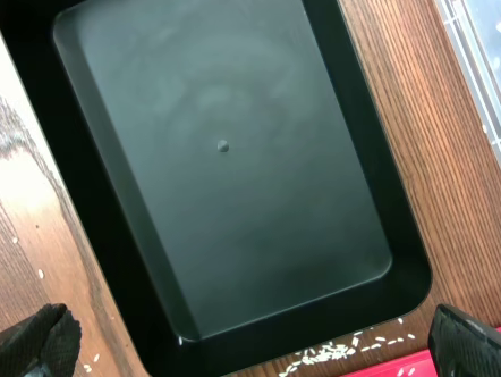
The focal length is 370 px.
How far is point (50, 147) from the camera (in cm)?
22.3
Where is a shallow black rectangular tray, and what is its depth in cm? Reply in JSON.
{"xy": [197, 86], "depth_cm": 25.2}
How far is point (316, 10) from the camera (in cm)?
23.7
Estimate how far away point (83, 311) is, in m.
0.28
